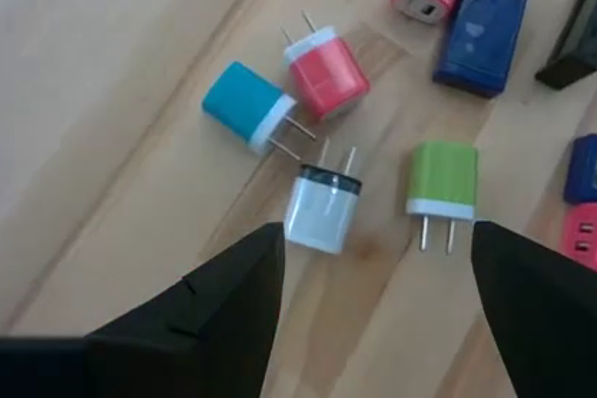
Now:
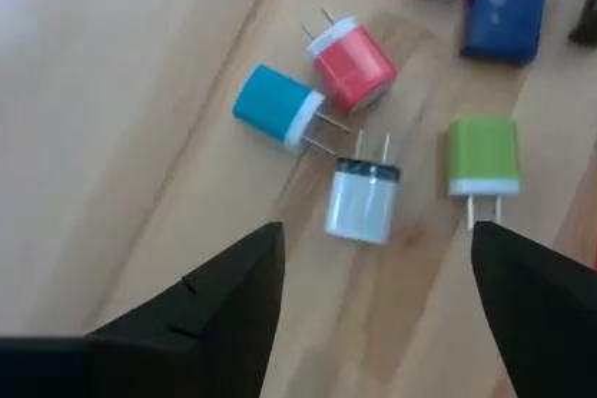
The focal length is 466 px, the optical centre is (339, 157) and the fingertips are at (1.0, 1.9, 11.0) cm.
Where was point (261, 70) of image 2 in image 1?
[235, 67]
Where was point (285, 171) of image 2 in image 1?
[247, 171]
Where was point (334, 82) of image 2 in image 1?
[307, 88]
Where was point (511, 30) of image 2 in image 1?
[484, 62]
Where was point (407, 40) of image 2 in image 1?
[382, 57]
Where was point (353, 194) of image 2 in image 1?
[312, 202]
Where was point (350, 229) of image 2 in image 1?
[305, 237]
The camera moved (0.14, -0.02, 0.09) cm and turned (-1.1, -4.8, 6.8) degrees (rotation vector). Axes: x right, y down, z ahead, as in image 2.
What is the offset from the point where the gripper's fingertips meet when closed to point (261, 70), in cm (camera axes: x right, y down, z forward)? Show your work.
Same point in image 1: (235, 67)
Lens distortion: small
Corrected for the turn = (235, 67) rotated by (1.1, 4.8, -6.8) degrees = (265, 70)
Parallax in x = 265 − 261 = 4 px, too small to triangulate
Estimated depth ≈ 20.5 cm
Right of the camera = (x − centre x) × depth ÷ focal length = (261 − 339) × 20.5 ÷ 466 = -3.4 cm
Down from the camera = (y − centre y) × depth ÷ focal length = (70 − 157) × 20.5 ÷ 466 = -3.8 cm
Offset = (right, down, depth) − fingertips = (-3.4, -3.8, 20.5) − (1.0, 1.9, 11.0) = (-4.4, -5.7, 9.5) cm
Would closing now pinch that exact spot? no
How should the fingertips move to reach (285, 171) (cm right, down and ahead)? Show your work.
Same point in image 1: (247, 171)
Lens distortion: small
Corrected for the turn = (247, 171) rotated by (1.1, 4.8, -6.8) degrees = (289, 170)
Parallax in x = 289 − 285 = 4 px, too small to triangulate
Estimated depth ≈ 22.8 cm
Right of the camera = (x − centre x) × depth ÷ focal length = (285 − 339) × 22.8 ÷ 466 = -2.6 cm
Down from the camera = (y − centre y) × depth ÷ focal length = (171 − 157) × 22.8 ÷ 466 = 0.7 cm
Offset = (right, down, depth) − fingertips = (-2.6, 0.7, 22.8) − (1.0, 1.9, 11.0) = (-3.6, -1.2, 11.8) cm
Would closing now pinch that exact spot? no
